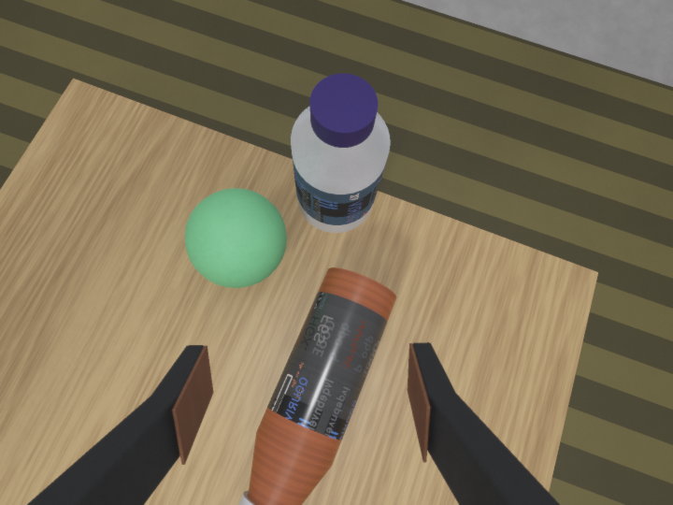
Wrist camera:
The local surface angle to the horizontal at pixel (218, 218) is 10 deg.
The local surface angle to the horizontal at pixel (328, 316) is 27 deg.
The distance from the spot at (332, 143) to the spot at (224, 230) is 72mm.
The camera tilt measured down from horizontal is 74 deg.
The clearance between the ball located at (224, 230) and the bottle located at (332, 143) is 16mm.
